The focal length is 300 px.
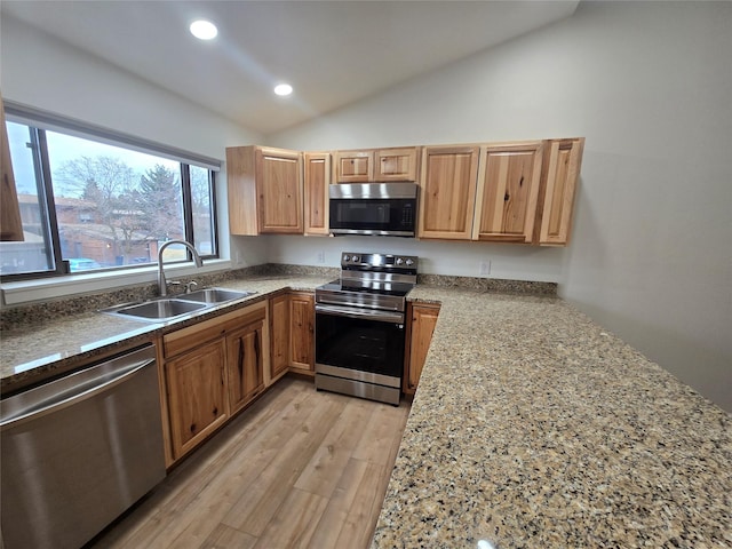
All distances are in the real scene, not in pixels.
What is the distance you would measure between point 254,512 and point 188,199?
2322mm

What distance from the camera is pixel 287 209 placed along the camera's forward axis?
270 cm

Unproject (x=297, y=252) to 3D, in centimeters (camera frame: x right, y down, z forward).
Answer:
(-73, -24, 317)

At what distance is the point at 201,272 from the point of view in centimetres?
246

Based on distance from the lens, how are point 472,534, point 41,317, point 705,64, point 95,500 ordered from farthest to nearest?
point 705,64, point 41,317, point 95,500, point 472,534

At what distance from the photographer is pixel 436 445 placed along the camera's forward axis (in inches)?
27.1

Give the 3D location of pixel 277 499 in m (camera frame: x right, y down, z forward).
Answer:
(-0.47, 1.20, 1.58)

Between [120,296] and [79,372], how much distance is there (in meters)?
0.84

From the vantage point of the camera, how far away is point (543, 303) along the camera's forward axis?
7.06 feet

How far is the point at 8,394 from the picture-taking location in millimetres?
1017

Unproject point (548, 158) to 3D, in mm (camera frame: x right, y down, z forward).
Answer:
(1281, -815, 2080)

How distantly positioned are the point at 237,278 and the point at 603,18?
3.52 metres

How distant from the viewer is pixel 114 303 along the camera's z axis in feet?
6.07

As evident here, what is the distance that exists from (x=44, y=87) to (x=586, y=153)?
334 centimetres

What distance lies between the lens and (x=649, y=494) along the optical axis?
0.57 metres

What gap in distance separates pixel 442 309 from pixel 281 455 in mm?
1375

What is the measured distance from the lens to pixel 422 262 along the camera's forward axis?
8.99 ft

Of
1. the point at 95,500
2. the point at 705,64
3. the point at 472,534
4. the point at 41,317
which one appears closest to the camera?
the point at 472,534

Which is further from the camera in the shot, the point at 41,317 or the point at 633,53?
the point at 633,53

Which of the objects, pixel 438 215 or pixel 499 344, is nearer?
pixel 499 344

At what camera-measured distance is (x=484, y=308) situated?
195 cm

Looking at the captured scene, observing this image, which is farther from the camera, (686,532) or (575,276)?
(575,276)

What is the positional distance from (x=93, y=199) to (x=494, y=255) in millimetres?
2916
